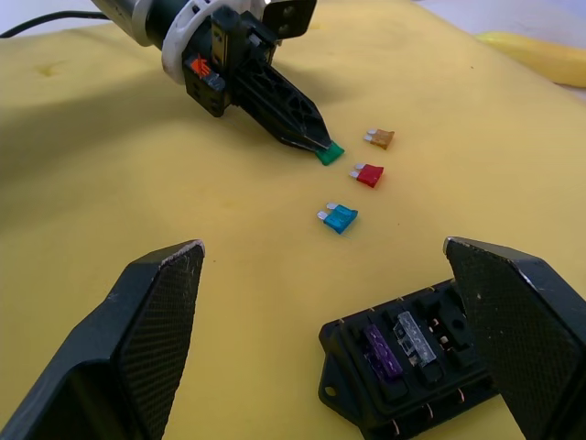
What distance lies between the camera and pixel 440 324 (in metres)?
0.158

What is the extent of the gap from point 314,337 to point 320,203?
0.297 feet

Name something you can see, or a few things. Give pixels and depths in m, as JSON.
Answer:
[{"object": "orange fuse", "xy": [381, 137], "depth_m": 0.282}, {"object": "purple fuse", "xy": [383, 349], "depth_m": 0.144}, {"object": "teal fuse", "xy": [338, 217], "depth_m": 0.222}, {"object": "red fuse", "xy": [368, 175], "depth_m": 0.252}]

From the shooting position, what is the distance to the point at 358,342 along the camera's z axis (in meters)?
0.153

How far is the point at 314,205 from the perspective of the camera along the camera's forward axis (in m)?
0.234

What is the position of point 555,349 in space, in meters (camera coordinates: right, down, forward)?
(0.046, 0.023, 0.062)

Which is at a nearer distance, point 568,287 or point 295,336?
point 568,287

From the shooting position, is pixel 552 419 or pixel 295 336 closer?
pixel 552 419

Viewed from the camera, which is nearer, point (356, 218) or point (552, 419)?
point (552, 419)

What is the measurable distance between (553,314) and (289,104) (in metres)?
0.217

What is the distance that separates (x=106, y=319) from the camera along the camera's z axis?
6.3cm

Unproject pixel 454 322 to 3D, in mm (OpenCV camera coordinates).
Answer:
(71, 45, 157)

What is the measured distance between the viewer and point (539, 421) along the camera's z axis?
0.067 metres

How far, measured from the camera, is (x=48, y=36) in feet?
1.114

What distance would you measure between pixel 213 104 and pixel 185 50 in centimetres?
3.8

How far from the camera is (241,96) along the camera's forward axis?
0.259 meters

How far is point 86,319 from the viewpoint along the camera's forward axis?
0.063 metres

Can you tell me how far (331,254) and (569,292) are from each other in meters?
0.146
